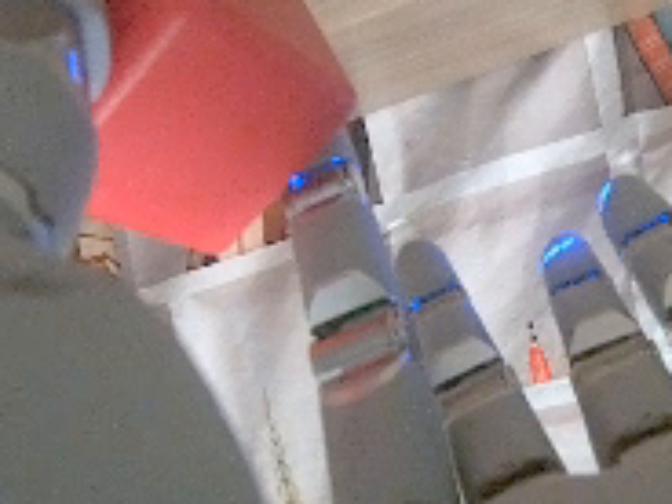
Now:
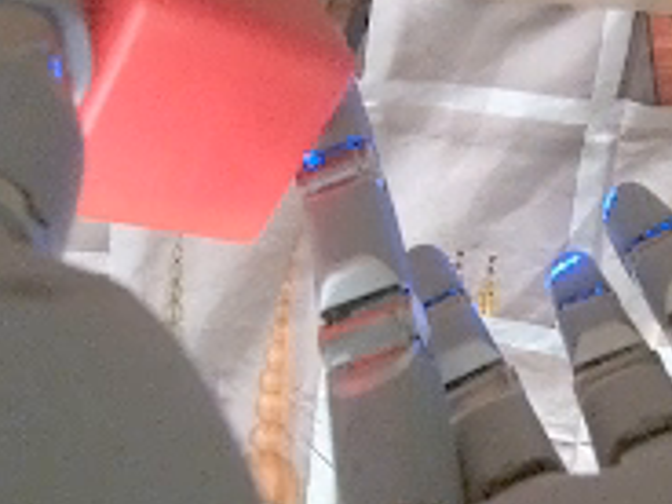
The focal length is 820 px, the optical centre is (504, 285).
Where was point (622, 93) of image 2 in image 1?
[628, 107]
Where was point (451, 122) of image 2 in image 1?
[477, 207]
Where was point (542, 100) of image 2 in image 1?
[554, 148]
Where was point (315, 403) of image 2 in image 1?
out of view
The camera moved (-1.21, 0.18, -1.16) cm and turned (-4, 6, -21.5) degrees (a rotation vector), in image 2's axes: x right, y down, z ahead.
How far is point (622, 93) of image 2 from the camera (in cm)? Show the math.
Same point in image 1: (628, 107)
Lens distortion: small, but non-square pixels can throw off triangulation
Depth by eye: about 55.1 cm
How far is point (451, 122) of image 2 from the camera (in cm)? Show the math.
Same point in image 1: (477, 207)
Lens distortion: small, but non-square pixels can throw off triangulation
Depth by eye: about 58.5 cm
